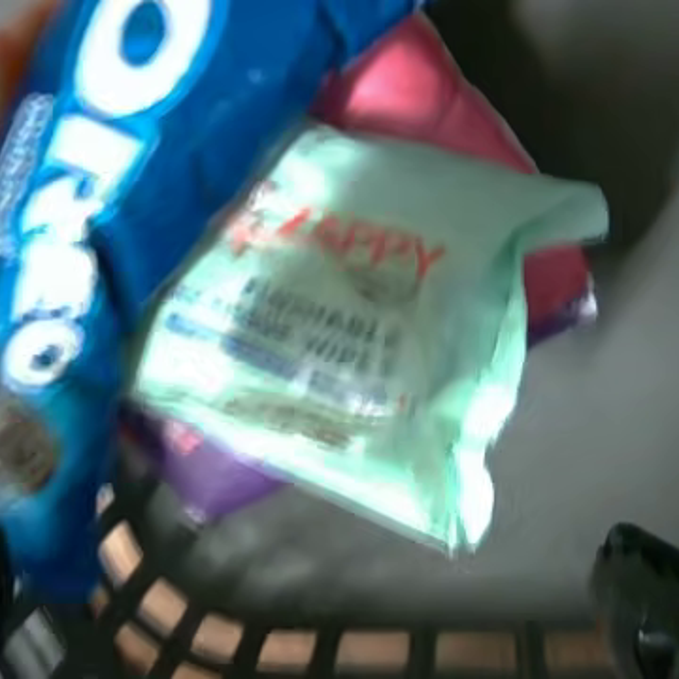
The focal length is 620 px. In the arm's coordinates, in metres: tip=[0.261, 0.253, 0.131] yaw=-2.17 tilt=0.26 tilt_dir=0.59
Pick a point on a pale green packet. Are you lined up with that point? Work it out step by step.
Pale green packet: pixel (372, 340)
Where the gripper would land: (326, 471)
Error right in the picture ~ 0.006 m
Error up in the picture ~ 0.026 m
Picture right, in the arm's axes = (cos(yaw), sin(yaw)) = (cos(-2.17), sin(-2.17)) = (-0.564, -0.826)
Picture up, in the arm's axes = (-sin(yaw), cos(yaw)) = (0.826, -0.564)
Move = error right * picture right + error up * picture up = 0.006 * (-0.564, -0.826) + 0.026 * (0.826, -0.564) = (0.018, -0.020) m
Goal = tip + move = (0.261, 0.253) + (0.018, -0.020) = (0.279, 0.233) m
Distance to move = sqrt(0.018**2 + (-0.020)**2) = 0.027 m
Lined up (within 0.02 m)? 0.027 >= 0.02, so no
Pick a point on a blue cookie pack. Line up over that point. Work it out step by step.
Blue cookie pack: pixel (68, 283)
Where the gripper would land: (326, 471)
Error right in the picture ~ -0.046 m
Error up in the picture ~ 0.037 m
Picture right, in the arm's axes = (cos(yaw), sin(yaw)) = (cos(-2.17), sin(-2.17)) = (-0.564, -0.826)
Picture up, in the arm's axes = (-sin(yaw), cos(yaw)) = (0.826, -0.564)
Move = error right * picture right + error up * picture up = -0.046 * (-0.564, -0.826) + 0.037 * (0.826, -0.564) = (0.057, 0.017) m
Goal = tip + move = (0.261, 0.253) + (0.057, 0.017) = (0.318, 0.270) m
Distance to move = sqrt(0.057**2 + 0.017**2) = 0.059 m
Lined up before the move (within 0.02 m)? 0.059 >= 0.02, so no
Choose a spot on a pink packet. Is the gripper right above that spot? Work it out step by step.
Pink packet: pixel (419, 99)
Where the gripper would land: (326, 471)
Error right in the picture ~ 0.011 m
Error up in the picture ~ 0.068 m
Picture right, in the arm's axes = (cos(yaw), sin(yaw)) = (cos(-2.17), sin(-2.17)) = (-0.564, -0.826)
Picture up, in the arm's axes = (-sin(yaw), cos(yaw)) = (0.826, -0.564)
Move = error right * picture right + error up * picture up = 0.011 * (-0.564, -0.826) + 0.068 * (0.826, -0.564) = (0.050, -0.047) m
Goal = tip + move = (0.261, 0.253) + (0.050, -0.047) = (0.311, 0.206) m
Distance to move = sqrt(0.050**2 + (-0.047)**2) = 0.069 m
Lined up (within 0.02 m)? 0.069 >= 0.02, so no
